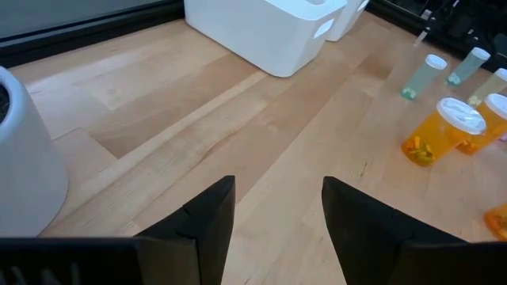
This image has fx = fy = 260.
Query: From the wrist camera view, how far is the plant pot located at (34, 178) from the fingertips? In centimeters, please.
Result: 12.8 cm
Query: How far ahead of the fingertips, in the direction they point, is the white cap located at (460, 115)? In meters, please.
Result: 0.143 m
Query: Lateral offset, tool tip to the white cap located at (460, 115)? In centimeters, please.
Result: 18.6 cm to the right
